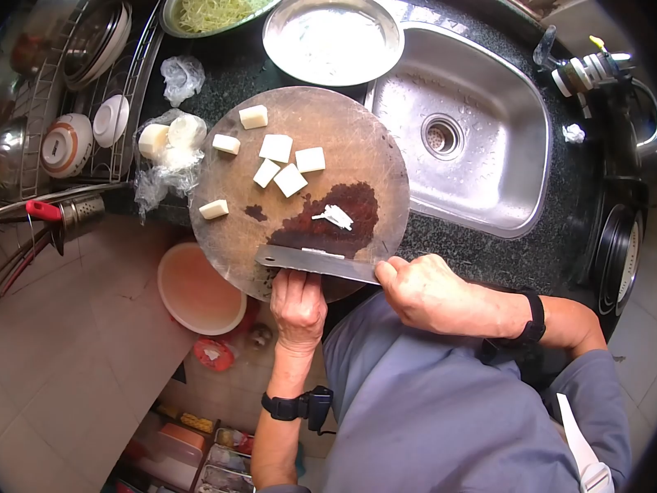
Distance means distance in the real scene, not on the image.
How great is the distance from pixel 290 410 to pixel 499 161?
0.669 m

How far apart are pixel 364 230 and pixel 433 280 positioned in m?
0.130

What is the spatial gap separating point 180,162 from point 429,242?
397 mm

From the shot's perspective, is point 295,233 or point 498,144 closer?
point 295,233

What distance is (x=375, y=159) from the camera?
1.039 feet

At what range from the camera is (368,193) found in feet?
1.079

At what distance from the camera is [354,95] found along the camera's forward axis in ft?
1.008

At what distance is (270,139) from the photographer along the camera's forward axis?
29.9 cm

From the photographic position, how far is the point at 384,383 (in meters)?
0.255

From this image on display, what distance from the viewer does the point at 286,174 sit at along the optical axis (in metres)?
0.311

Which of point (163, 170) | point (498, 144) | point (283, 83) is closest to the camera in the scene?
point (163, 170)

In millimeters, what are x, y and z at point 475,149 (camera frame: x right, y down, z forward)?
(352, -233, 496)

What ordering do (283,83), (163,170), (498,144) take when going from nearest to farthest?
(163,170)
(283,83)
(498,144)

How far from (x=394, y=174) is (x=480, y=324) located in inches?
8.43

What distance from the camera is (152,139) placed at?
29.1 centimetres

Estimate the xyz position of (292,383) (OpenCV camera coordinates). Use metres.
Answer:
(-0.048, 0.190, 0.312)

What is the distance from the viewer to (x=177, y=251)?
2.632 feet

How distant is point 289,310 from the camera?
0.293 m

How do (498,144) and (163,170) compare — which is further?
(498,144)

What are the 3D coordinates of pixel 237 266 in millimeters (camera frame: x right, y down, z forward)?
(-133, 29, 353)

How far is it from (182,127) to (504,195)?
656 millimetres

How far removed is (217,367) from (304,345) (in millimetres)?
1250
